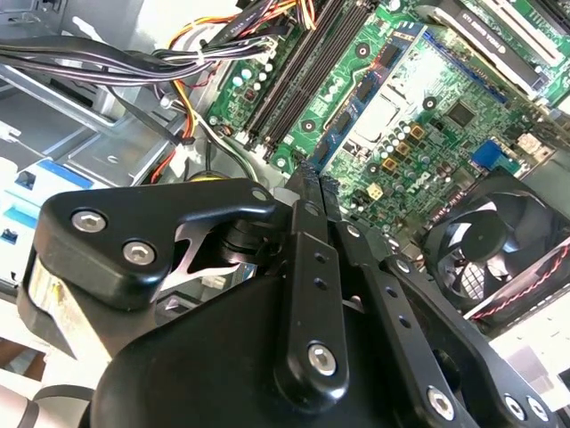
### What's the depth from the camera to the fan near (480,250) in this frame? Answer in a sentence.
Relative to the camera, the fan near (480,250) sits at a depth of 254 mm.

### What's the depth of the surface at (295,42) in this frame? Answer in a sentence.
Relative to the camera, the surface at (295,42) sits at a depth of 275 mm.

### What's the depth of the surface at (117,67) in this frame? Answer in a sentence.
Relative to the camera, the surface at (117,67) sits at a depth of 204 mm.

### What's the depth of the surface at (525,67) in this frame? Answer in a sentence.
Relative to the camera, the surface at (525,67) sits at a depth of 221 mm.

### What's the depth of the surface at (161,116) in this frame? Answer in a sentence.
Relative to the camera, the surface at (161,116) sits at a depth of 288 mm.

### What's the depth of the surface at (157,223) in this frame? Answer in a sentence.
Relative to the camera, the surface at (157,223) sits at a depth of 83 mm.

